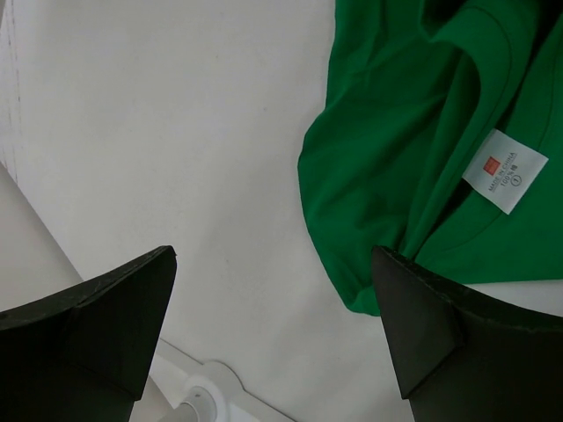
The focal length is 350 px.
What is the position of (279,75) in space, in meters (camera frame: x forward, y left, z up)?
(0.266, 0.004, 0.109)

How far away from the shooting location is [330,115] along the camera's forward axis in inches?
9.57

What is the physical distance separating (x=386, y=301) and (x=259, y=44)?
23.0 centimetres

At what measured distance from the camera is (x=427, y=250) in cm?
19.9

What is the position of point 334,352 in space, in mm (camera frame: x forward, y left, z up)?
(271, -40, -108)

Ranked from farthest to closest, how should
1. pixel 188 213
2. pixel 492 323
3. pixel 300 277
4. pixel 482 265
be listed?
pixel 188 213 > pixel 300 277 > pixel 482 265 > pixel 492 323

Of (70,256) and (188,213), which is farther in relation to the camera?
(70,256)

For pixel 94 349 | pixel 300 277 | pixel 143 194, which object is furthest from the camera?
pixel 143 194

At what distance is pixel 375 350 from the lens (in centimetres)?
25.4

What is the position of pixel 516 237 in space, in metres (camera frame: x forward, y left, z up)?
(0.179, -0.122, -0.011)

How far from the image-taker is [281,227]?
282mm

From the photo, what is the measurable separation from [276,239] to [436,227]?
13.0cm

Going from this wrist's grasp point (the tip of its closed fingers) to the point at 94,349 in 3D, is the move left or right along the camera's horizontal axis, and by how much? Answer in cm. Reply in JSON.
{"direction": "left", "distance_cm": 4.3}

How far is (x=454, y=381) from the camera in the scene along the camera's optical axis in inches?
2.94

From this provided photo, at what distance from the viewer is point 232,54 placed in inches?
11.24

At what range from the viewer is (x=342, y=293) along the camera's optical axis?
23.2 centimetres

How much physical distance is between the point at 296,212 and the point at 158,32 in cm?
22.1

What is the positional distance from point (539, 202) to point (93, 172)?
0.428 m

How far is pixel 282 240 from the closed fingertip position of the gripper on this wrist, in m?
0.134

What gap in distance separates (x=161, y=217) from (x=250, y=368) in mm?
173

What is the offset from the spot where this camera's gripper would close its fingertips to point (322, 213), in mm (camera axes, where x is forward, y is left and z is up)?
(93, -33, 18)

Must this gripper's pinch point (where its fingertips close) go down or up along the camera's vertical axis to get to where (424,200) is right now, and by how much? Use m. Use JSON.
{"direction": "up", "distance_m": 0.025}

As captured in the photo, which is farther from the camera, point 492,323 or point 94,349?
point 94,349

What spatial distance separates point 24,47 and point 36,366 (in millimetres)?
547

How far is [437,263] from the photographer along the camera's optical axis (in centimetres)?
20.4

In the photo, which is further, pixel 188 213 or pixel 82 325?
pixel 188 213

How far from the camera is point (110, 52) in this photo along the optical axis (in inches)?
14.35
